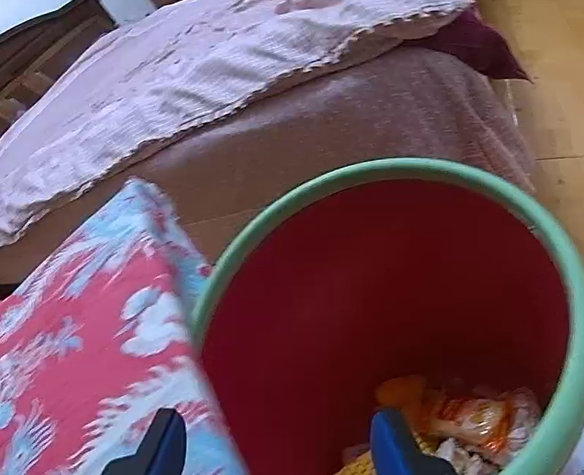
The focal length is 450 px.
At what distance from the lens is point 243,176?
765 mm

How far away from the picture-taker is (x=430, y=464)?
0.284 feet

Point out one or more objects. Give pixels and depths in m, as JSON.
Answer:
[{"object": "red bin", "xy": [392, 310], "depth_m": 0.353}]

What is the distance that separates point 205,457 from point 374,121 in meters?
0.549

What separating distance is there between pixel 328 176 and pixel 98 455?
22.5cm

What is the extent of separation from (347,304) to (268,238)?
86 mm

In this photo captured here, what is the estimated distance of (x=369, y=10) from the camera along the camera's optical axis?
0.574 metres

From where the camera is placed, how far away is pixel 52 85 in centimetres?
220.3

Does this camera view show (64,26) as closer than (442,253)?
No

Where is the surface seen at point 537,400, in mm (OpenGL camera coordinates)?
(215, -132, -327)

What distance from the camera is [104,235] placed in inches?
15.57

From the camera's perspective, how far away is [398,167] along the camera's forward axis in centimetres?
27.9

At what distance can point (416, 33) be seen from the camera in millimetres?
558

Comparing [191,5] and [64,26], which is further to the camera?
[64,26]

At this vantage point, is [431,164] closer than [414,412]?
Yes

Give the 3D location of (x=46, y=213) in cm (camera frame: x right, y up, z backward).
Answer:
(-64.5, 8.2, -106.1)

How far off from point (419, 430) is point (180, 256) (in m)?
0.265

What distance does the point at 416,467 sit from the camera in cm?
8.6
